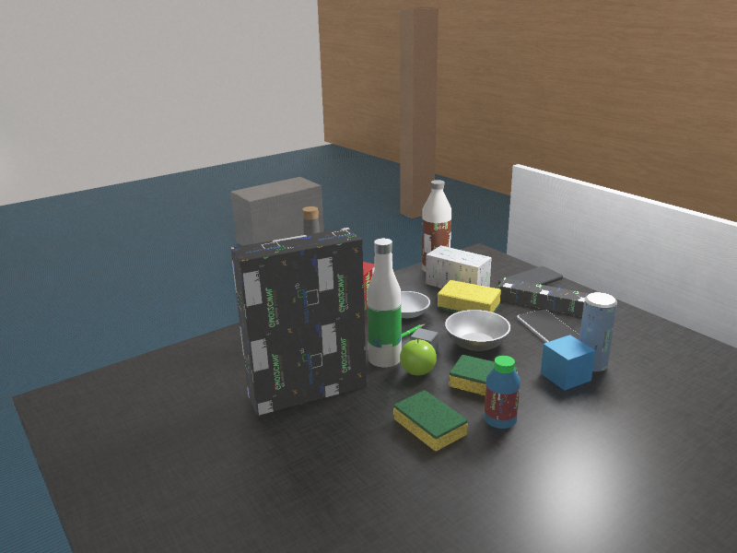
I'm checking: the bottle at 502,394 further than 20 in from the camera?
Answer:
yes
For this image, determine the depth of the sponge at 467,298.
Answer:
about 52.8 in
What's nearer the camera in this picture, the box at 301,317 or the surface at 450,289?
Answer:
the box at 301,317
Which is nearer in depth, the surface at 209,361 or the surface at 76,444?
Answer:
the surface at 76,444
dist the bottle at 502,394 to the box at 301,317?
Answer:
about 12.9 in
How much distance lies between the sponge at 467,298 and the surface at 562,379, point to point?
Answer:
about 11.7 in
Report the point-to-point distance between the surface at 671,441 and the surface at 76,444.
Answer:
about 35.3 in
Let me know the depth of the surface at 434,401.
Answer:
about 40.8 in
